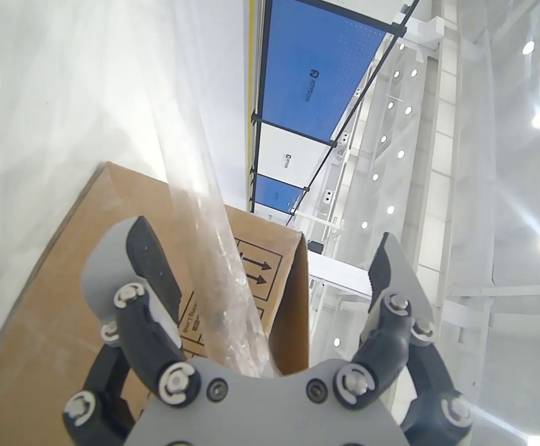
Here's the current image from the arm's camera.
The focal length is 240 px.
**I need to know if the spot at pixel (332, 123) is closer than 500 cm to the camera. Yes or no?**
yes

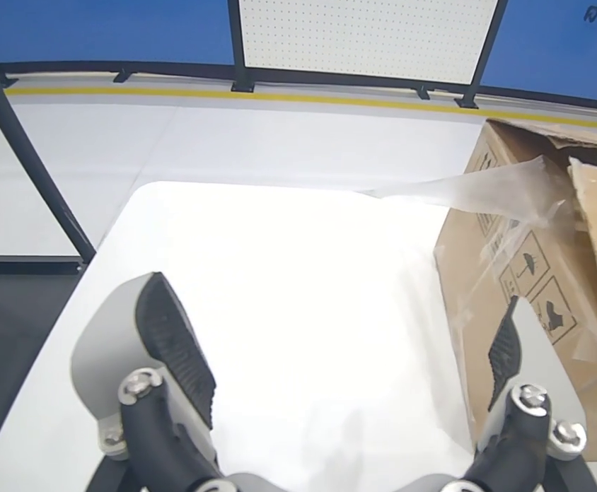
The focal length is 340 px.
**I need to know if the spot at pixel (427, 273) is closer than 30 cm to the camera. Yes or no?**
no

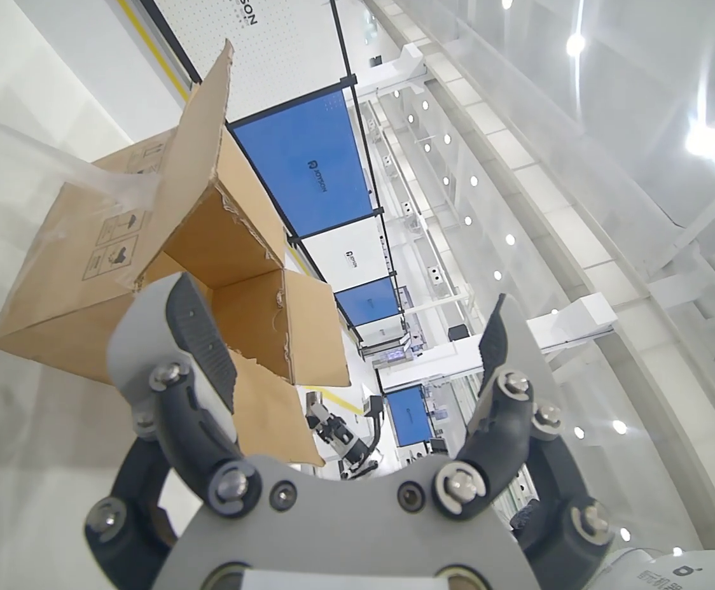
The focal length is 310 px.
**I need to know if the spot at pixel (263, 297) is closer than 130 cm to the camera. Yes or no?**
yes

